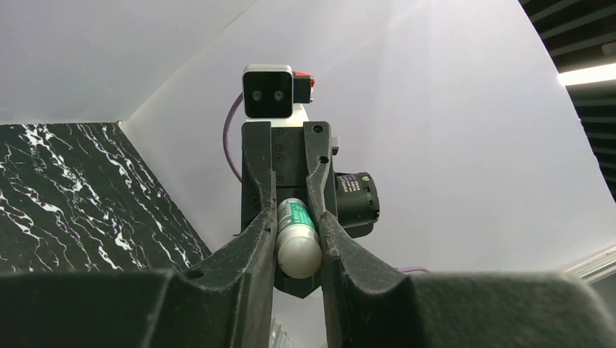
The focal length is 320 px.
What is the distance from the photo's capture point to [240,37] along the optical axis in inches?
31.56

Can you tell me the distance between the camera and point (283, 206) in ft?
0.57

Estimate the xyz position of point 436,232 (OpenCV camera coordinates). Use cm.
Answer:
(35.0, 14.4, 81.3)

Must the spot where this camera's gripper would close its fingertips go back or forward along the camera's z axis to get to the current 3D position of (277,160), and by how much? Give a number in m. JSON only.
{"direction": "forward", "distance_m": 0.096}

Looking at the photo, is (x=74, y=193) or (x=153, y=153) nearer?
(x=74, y=193)

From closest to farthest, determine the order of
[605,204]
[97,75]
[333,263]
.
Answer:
[333,263], [97,75], [605,204]

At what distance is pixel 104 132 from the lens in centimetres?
78.2

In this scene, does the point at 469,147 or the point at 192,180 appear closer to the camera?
the point at 469,147

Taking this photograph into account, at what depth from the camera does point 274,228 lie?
0.420 feet

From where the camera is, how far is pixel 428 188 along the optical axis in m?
0.79

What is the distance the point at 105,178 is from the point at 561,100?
1037mm

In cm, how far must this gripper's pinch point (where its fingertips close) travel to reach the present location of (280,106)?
14.8

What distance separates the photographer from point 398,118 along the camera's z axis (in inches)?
30.03

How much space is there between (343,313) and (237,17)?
2.835ft

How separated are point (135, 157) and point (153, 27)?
352mm

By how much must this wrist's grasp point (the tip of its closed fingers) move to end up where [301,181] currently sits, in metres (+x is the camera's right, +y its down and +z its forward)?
(0.002, -0.014, 0.089)

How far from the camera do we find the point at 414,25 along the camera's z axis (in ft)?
2.37

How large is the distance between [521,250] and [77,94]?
110.1cm

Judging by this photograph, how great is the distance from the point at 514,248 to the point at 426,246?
0.22m

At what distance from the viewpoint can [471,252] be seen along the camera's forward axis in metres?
0.81

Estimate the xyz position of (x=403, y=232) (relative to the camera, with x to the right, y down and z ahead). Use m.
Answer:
(0.266, 0.146, 0.824)

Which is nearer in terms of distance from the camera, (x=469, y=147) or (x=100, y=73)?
(x=100, y=73)

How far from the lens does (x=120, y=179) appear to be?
73.4cm

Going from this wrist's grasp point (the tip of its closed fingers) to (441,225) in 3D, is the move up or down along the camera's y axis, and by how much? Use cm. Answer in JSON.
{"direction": "down", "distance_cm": 10.9}

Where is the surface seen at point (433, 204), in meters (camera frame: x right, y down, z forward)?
(0.333, 0.069, 0.796)

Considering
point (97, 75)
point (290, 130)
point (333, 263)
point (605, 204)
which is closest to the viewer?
point (333, 263)

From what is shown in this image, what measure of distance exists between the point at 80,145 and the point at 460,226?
926 millimetres
